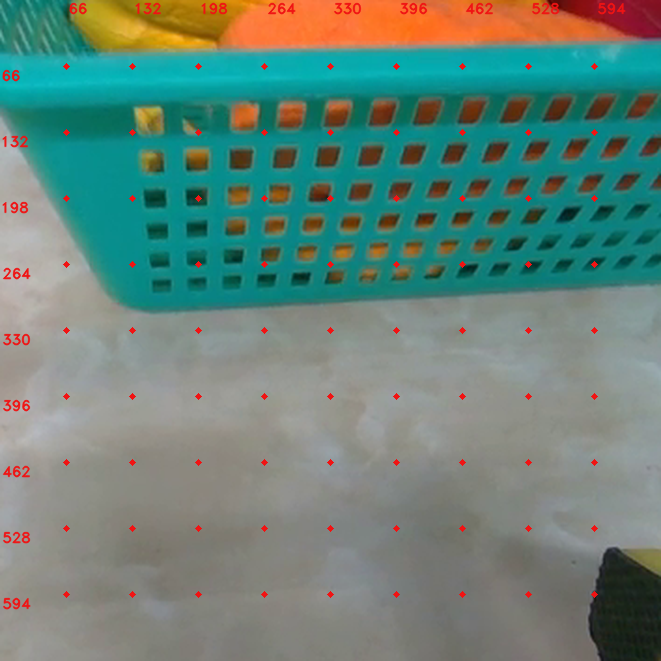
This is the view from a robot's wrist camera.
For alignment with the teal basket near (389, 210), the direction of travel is right.
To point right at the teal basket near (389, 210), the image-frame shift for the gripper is up.
